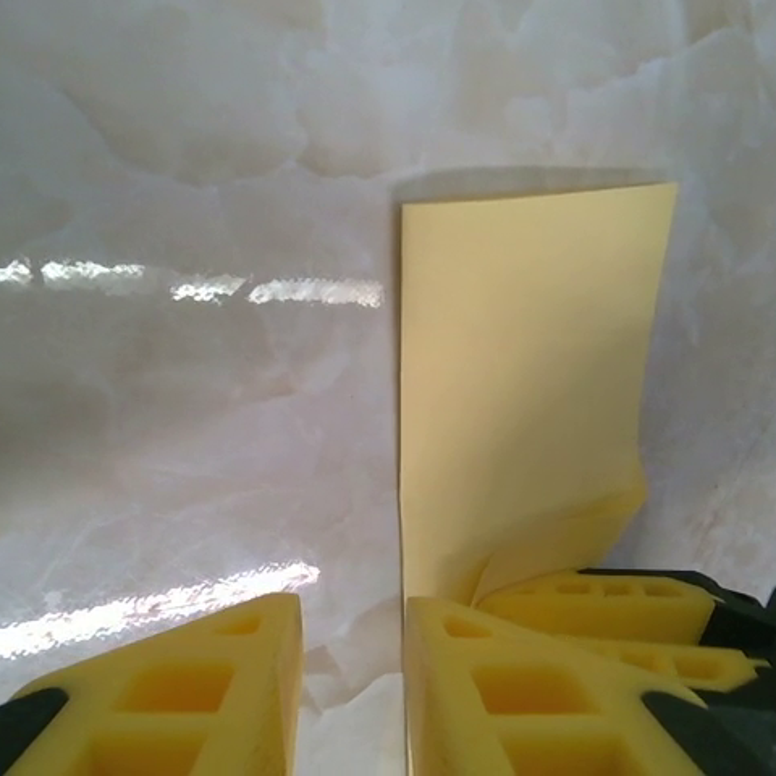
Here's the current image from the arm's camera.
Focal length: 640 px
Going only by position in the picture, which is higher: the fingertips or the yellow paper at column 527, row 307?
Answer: the yellow paper at column 527, row 307
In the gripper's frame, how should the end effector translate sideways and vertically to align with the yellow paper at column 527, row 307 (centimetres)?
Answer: 4.4 right, 2.0 up
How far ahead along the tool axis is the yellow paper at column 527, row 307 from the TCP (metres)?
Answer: 0.087
